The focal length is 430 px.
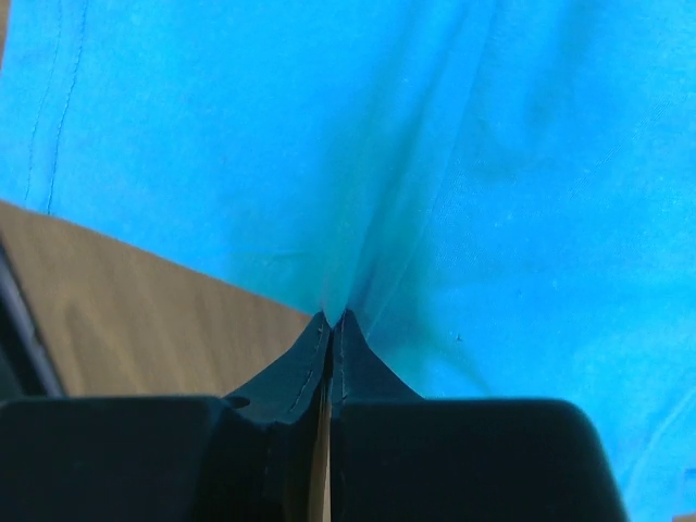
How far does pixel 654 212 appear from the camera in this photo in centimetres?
13.0

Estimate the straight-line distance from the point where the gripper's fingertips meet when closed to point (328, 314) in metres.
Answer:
0.004

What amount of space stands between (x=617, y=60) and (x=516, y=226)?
0.052 m

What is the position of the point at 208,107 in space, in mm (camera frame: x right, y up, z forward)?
(-42, 46, 125)

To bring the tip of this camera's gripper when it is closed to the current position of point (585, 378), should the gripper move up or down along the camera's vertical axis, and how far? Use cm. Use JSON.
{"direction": "down", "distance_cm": 2.2}

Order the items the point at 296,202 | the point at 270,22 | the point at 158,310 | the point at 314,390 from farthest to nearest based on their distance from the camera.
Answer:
the point at 158,310 → the point at 296,202 → the point at 270,22 → the point at 314,390

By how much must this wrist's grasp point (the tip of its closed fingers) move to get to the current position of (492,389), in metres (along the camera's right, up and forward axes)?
(0.058, -0.028, 0.010)

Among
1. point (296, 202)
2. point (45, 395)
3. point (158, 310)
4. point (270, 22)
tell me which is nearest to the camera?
point (270, 22)

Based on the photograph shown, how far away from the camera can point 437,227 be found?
0.446 feet

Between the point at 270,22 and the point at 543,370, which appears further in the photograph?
the point at 543,370

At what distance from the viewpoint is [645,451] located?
0.165 metres

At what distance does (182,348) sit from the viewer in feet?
0.541

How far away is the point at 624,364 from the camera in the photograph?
0.496ft

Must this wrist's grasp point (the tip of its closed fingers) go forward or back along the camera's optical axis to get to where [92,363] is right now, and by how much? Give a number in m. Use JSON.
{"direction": "forward", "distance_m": 0.022}

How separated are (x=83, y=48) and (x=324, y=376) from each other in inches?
4.47

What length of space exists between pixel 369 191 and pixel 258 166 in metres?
0.035

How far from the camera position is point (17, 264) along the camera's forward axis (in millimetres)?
155

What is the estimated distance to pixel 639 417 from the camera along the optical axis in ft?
0.523

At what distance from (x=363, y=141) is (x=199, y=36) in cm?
5.3

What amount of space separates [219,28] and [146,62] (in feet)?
0.078

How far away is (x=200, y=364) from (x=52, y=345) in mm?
60

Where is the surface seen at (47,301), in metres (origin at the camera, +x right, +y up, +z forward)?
(-0.115, -0.014, 0.161)

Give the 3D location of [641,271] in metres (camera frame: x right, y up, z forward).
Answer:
(0.094, -0.002, 0.138)

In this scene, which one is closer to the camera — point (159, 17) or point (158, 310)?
point (159, 17)

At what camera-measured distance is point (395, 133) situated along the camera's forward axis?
0.414 ft

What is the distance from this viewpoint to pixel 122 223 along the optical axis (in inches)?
5.63
